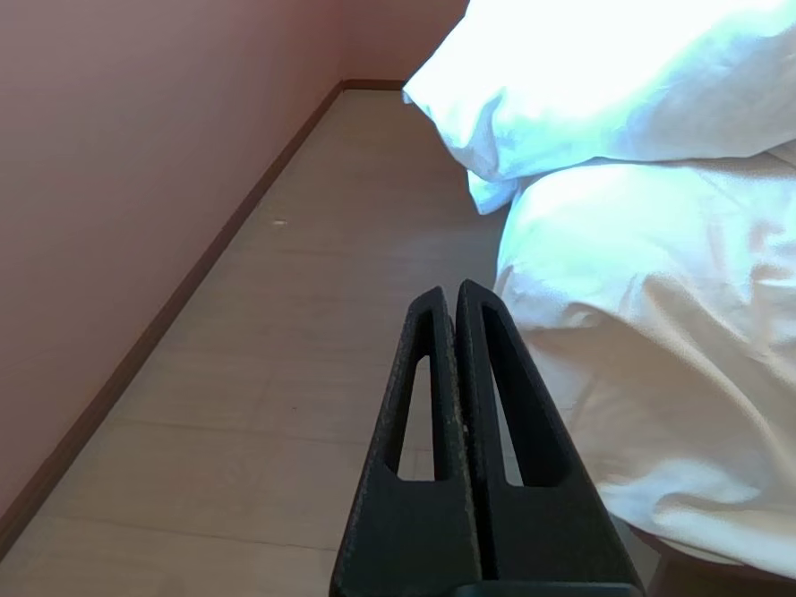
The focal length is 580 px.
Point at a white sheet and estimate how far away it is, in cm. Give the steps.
Location: (780, 455)
Edge pixels: (735, 160), (735, 560)
Size in the image = 560 - 160 = 400 px
True size ≈ 30.9 cm
Depth = focal length · true size / size in the image = 580 · 30.9 / 400 = 44.8 cm
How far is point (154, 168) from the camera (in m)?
1.129
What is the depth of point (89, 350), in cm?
96.9
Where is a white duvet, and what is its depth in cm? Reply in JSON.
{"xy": [776, 260], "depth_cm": 38.8}
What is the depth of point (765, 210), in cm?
40.6
